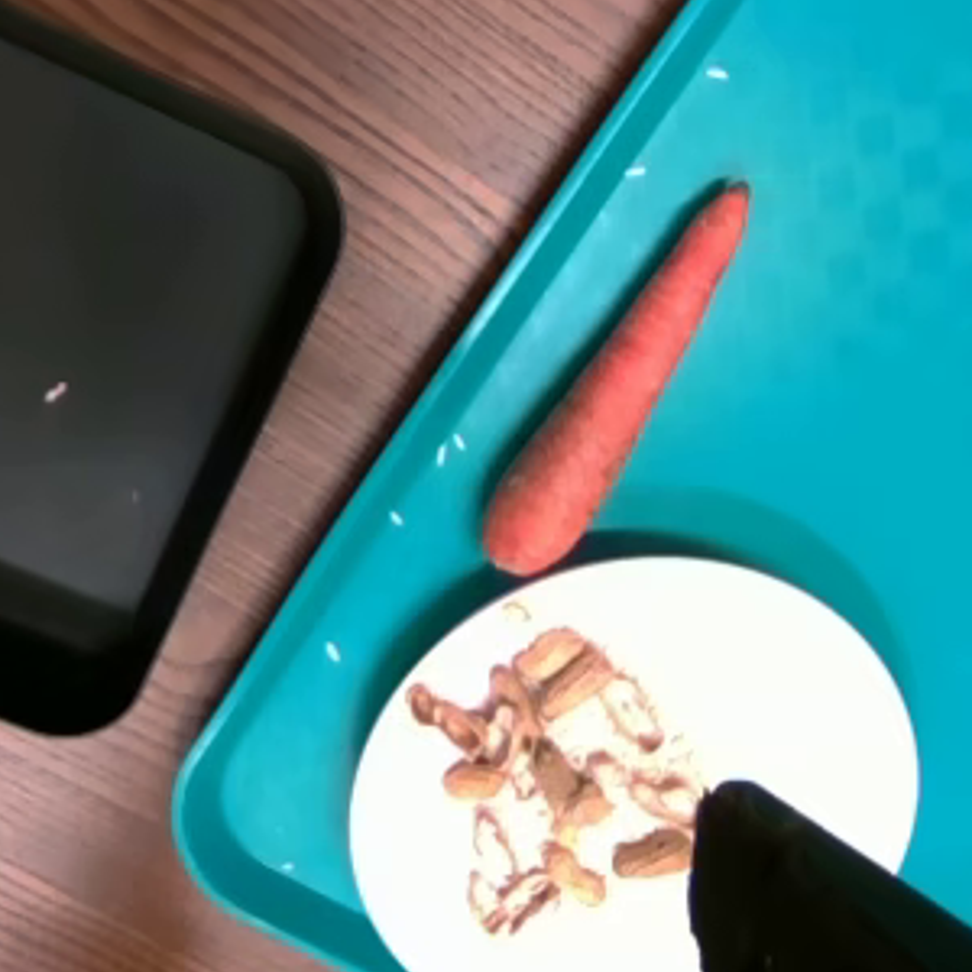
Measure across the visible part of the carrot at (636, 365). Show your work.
Physical size: about 12.8 cm
Opposite edges: (501, 569), (747, 200)
Size in pixels = sqrt((747 - 501)^2 + (569 - 200)^2) = 443 px
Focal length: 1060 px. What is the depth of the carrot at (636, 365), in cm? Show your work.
Distance from the camera = focal length * physical size / size in pixels = 1060 * 12.8 / 443 = 30.6 cm
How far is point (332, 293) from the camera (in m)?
0.318
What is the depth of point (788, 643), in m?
0.337
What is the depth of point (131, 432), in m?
0.324
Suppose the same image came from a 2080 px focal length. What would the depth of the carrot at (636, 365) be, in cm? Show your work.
Distance from the camera = focal length * physical size / size in pixels = 2080 * 12.8 / 443 = 60.1 cm
